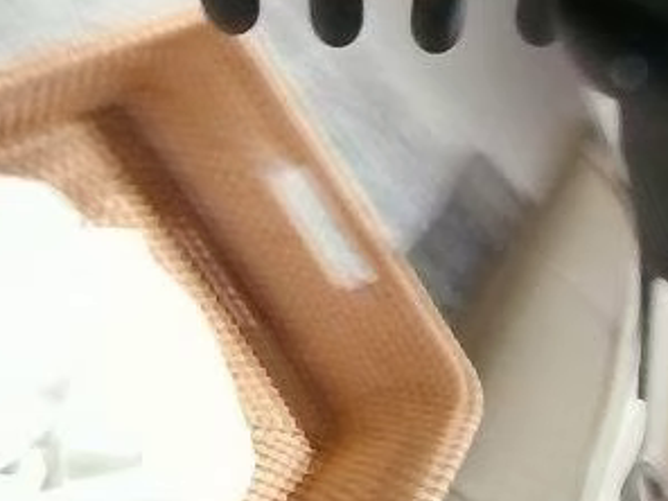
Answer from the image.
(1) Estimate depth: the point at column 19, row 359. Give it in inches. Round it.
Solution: 12in.
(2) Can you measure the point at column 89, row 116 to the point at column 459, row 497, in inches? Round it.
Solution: 12in.
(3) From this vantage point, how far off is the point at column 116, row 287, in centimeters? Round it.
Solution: 34cm.
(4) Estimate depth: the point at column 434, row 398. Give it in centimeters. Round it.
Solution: 42cm.
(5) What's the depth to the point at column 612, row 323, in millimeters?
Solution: 543mm.
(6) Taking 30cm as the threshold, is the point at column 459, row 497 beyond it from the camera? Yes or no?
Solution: Yes.
